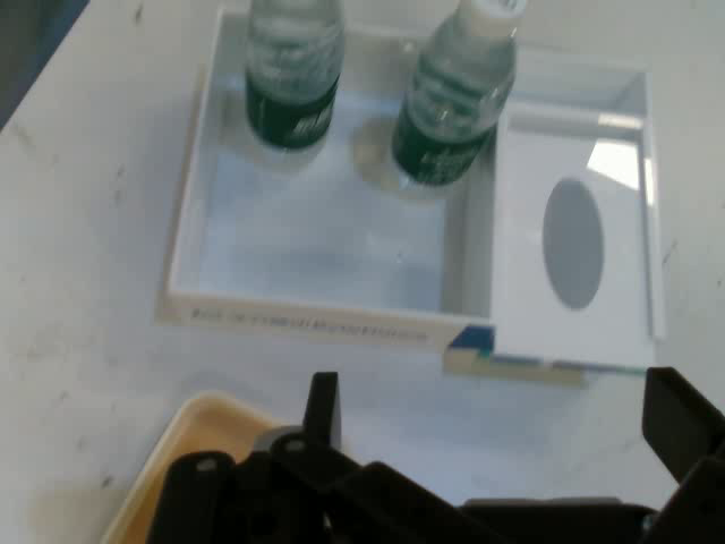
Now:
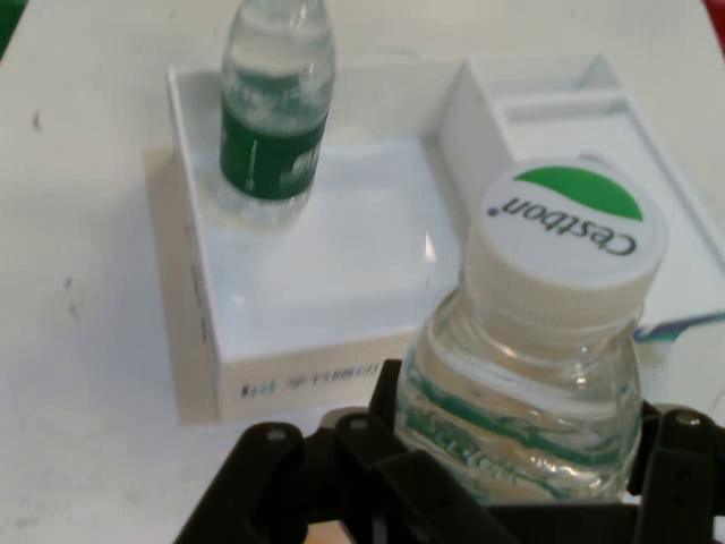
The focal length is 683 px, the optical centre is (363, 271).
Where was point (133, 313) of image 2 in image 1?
[156, 209]
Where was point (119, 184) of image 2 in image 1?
[180, 90]
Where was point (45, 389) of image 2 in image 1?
[73, 252]
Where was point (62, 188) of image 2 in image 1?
[134, 83]
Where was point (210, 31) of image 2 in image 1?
out of view
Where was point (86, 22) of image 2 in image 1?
out of view
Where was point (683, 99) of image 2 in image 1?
out of view
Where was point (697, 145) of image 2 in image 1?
out of view
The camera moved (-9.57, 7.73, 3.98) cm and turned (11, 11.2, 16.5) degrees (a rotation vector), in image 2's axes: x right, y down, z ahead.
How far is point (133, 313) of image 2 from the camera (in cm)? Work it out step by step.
Match in image 1: (156, 209)
Lens distortion: small
Without the rotation = (156, 209) rotated by (-11, -11.2, -16.5) degrees = (7, 427)
Shift in x = 7 - 133 = -126 px
Pixels from centre = 7 - 363 = -356 px
Depth = (focal length · move right - pixels from centre · move ahead) / shift = (683 · (-9.57) - (-356) · 3.98) / (-126) = (-6536.31 - (-1416.88)) / (-126) = -5119.43 / (-126) = 40.6 cm
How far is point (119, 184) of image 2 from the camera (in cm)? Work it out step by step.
Match in image 1: (180, 90)
Lens distortion: small
Without the rotation = (180, 90) rotated by (-11, -11.2, -16.5) degrees = (6, 297)
Shift in x = 6 - 119 = -113 px
Pixels from centre = 6 - 363 = -357 px
Depth = (focal length · move right - pixels from centre · move ahead) / shift = (683 · (-9.57) - (-357) · 3.98) / (-113) = (-6536.31 - (-1420.86)) / (-113) = -5115.45 / (-113) = 45.3 cm
